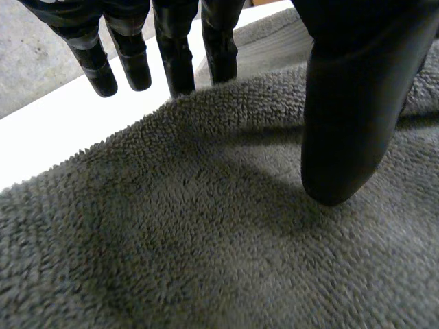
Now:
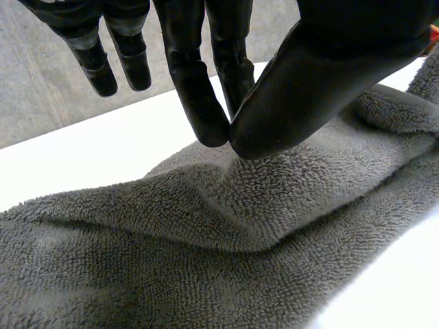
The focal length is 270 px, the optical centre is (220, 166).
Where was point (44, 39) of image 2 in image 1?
out of view
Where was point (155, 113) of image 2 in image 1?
[86, 95]
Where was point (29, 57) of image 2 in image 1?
out of view
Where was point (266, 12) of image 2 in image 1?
out of view
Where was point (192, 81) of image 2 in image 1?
moved
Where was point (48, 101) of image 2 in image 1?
out of view
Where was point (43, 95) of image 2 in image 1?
out of view
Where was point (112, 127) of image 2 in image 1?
[35, 123]
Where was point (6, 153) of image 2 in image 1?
out of view
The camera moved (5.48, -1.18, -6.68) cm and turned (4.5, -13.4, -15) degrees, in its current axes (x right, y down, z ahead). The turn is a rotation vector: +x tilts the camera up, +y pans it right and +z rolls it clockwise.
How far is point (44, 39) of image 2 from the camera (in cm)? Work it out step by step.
In image 1: out of view, so can't triangulate
Depth by eye ≈ 54.3 cm
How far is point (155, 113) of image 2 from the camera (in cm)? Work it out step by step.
In image 1: (86, 95)
Lens distortion: small
With the camera's turn undone = (86, 95) rotated by (-4.5, 13.4, 15) degrees = (176, 100)
Disparity in x = 176 - 155 = 21 px
Pixels from centre = 176 - 220 = -44 px
Depth = (focal length × move right - pixels from centre × move ahead) / disparity = (270 × 5.48 - (-44) × (-6.68)) / 21 = (1479.6 - 293.92) / 21 = 1185.68 / 21 = 56.5 cm
